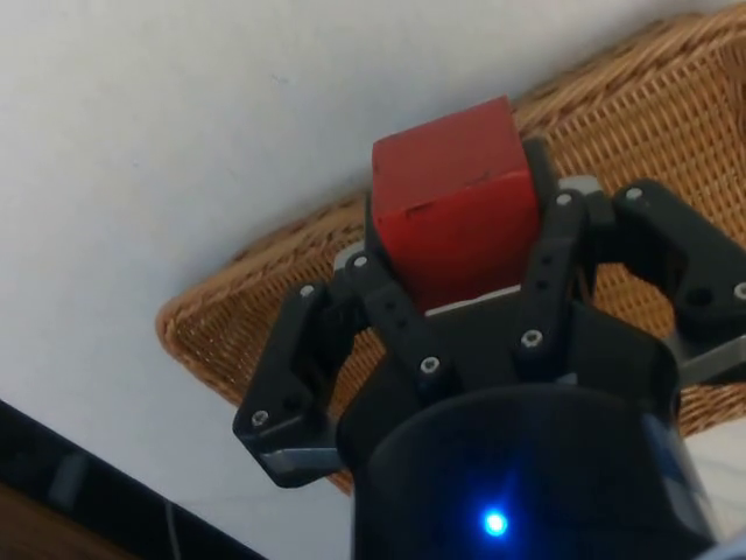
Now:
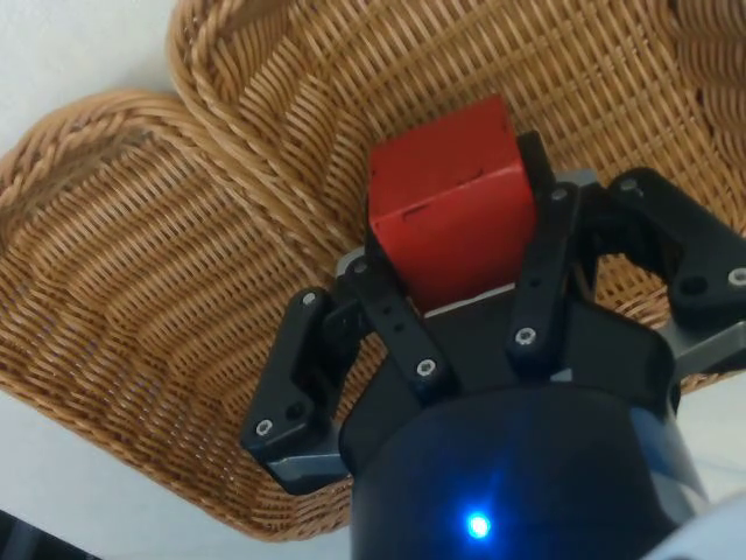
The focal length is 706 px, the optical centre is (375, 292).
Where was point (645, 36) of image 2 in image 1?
[735, 174]
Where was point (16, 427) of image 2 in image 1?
[180, 417]
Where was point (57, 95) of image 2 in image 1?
[298, 186]
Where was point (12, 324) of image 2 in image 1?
[230, 346]
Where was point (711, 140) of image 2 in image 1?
out of view
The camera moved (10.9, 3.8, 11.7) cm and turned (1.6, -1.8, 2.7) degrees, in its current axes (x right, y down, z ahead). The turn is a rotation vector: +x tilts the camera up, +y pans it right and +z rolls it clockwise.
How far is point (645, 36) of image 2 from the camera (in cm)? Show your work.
Match in image 1: (735, 174)
Lens distortion: small
With the camera's turn undone = (735, 174) rotated by (-1.6, 1.8, -2.7) degrees = (756, 175)
Parallax in y = 175 - 36 = 139 px
Pixels from centre = 175 - 292 = -117 px
Depth = (focal length · move down - pixels from centre · move ahead) / parallax = (706 · 3.8 - (-117) · 11.7) / 139 = (2682.8 - (-1368.9)) / 139 = 4051.7 / 139 = 29.1 cm
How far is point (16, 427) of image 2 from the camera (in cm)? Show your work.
Match in image 1: (180, 417)
Lens distortion: small
With the camera's turn undone = (180, 417) rotated by (-1.6, 1.8, -2.7) degrees = (209, 445)
Parallax in x = 209 - 16 = 193 px
Pixels from centre = 209 - 375 = -166 px
Depth = (focal length · move right - pixels from centre · move ahead) / parallax = (706 · 10.9 - (-166) · 11.7) / 193 = (7695.4 - (-1942.2)) / 193 = 9637.6 / 193 = 49.9 cm
